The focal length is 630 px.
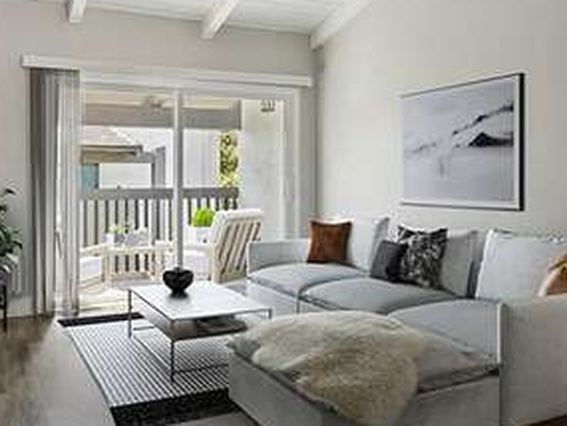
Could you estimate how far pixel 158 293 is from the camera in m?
4.23

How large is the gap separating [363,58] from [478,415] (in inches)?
151

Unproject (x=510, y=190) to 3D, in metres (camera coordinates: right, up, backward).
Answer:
(1.54, 0.16, -4.18)

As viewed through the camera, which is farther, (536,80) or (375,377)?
(536,80)

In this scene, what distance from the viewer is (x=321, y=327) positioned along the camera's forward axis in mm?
2875

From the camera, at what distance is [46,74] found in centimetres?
538

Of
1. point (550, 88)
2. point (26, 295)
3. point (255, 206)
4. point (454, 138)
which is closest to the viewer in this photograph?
point (550, 88)

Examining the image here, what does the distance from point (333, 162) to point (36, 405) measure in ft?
12.6

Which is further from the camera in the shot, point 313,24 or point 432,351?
point 313,24

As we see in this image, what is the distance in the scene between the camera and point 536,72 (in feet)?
12.9

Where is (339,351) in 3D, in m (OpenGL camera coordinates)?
(0.23, -0.57, -2.59)

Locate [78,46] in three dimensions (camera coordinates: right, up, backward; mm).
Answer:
(-1799, 1468, -5537)

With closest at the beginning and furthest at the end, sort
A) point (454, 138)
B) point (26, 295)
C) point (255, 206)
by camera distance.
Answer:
point (454, 138), point (26, 295), point (255, 206)

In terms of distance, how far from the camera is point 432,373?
102 inches

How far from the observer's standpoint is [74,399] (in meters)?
3.33

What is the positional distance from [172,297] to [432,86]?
256cm

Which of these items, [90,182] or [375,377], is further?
[90,182]

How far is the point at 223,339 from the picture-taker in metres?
4.44

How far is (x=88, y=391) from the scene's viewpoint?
3.46 meters

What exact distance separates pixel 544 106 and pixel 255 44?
320cm

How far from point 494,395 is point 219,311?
1.60 m

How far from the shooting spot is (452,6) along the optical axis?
4.63m

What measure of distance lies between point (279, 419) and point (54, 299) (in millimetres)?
3395
